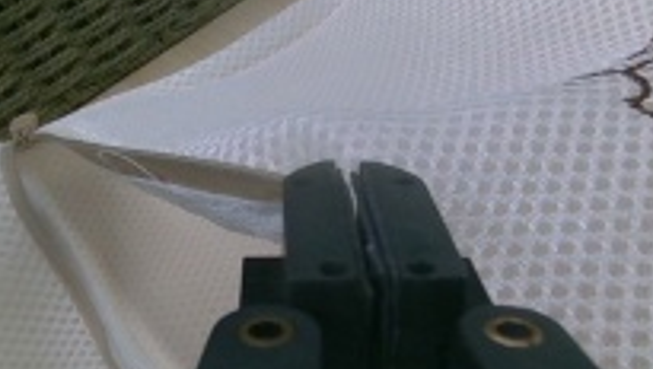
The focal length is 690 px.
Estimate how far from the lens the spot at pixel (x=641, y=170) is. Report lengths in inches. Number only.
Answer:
6.4
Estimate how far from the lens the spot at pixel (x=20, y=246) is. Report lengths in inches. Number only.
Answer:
9.1
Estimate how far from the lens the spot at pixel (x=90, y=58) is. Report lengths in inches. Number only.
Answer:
12.6
